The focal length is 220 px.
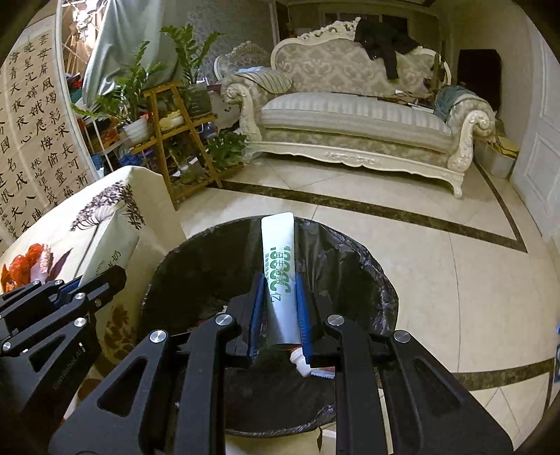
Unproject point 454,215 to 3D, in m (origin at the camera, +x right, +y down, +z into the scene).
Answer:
(1.059, -0.065, 1.007)

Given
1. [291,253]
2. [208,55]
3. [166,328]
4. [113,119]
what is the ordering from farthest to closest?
[208,55]
[113,119]
[166,328]
[291,253]

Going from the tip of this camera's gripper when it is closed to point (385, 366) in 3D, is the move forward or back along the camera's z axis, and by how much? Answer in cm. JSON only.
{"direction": "back", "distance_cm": 6.9}

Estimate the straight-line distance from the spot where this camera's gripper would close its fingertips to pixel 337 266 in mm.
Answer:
141

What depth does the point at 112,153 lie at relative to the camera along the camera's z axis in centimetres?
104.6

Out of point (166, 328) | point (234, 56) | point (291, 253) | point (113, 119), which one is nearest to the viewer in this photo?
point (291, 253)

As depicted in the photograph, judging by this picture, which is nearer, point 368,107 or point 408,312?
point 408,312

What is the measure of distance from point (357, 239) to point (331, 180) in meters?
0.52

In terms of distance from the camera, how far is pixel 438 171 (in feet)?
3.59

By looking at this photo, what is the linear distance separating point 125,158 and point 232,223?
1358mm

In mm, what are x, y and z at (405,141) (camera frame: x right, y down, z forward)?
(738, -498, 1057)

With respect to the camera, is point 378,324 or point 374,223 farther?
point 374,223

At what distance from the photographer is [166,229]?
0.41m

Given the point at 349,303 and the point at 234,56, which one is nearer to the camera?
the point at 349,303

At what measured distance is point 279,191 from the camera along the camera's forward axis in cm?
132.2

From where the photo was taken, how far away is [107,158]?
97.2cm

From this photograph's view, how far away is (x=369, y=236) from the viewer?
0.99 m

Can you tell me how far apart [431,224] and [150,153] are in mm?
1856

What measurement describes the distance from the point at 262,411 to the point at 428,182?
161.0 centimetres

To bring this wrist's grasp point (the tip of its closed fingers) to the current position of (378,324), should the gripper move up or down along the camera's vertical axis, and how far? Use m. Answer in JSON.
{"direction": "down", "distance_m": 0.056}

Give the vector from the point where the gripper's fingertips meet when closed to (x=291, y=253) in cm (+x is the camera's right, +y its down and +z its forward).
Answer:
(0.5, -2.0, 0.0)

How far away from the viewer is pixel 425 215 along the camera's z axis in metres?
1.04

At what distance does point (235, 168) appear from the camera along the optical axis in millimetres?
1428

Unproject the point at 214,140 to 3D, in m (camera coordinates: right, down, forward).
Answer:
(-0.460, -0.595, 1.368)

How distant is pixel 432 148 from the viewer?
1007mm

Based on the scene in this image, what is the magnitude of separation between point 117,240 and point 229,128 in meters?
2.44

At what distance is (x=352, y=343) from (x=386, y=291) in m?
0.15
